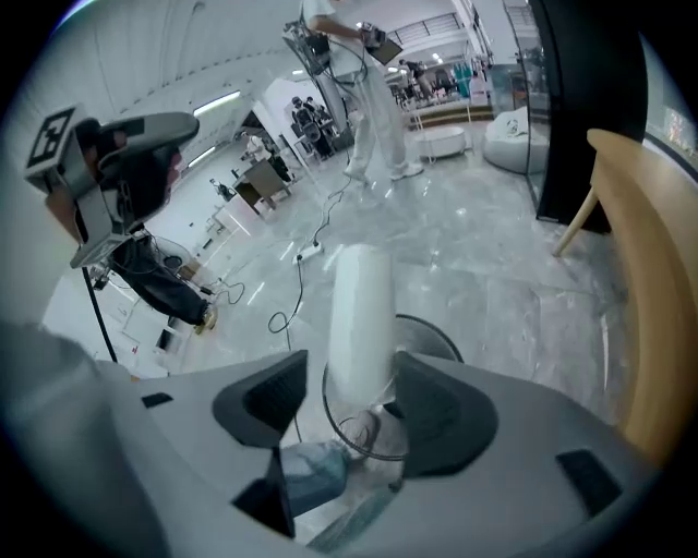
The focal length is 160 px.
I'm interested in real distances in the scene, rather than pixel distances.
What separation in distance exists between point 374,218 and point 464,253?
57.4cm

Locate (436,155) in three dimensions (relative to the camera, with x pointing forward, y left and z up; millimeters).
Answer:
(1065, -700, 974)

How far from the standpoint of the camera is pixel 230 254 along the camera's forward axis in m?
2.226

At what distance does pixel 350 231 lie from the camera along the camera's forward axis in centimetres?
101.3

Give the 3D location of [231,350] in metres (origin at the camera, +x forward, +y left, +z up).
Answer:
(0.854, 0.736, -0.465)

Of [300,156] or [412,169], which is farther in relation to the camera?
[300,156]

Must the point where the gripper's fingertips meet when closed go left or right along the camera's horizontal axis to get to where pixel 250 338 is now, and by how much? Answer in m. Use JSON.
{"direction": "left", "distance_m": 0.567}

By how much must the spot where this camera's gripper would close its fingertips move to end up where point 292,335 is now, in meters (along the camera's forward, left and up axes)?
(0.612, 0.256, -0.221)

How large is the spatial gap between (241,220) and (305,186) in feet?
6.050

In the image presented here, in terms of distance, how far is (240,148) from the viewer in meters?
4.497

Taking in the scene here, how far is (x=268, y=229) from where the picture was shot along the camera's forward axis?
192.5cm

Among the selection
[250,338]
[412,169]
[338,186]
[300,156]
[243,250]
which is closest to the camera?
[250,338]

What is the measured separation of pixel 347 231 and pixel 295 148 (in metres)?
4.660

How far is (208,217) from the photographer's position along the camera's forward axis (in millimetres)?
4631

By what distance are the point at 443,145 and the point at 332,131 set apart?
3.542 meters

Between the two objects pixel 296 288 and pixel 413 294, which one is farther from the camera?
pixel 296 288

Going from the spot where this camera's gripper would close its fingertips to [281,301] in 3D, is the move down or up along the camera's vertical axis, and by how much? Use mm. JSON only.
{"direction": "down", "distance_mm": 93}

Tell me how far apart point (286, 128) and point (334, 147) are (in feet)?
6.041

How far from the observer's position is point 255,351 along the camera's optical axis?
0.760 meters

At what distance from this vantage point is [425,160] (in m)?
1.202

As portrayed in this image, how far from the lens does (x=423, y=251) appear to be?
67.4cm

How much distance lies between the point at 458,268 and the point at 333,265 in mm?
600

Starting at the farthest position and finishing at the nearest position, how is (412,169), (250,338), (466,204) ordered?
(412,169), (250,338), (466,204)

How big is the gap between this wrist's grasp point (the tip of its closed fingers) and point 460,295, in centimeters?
54.5

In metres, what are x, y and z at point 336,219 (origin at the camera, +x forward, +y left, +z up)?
(1.206, 0.100, 0.426)

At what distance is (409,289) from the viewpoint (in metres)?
0.601

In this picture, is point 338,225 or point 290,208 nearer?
point 338,225
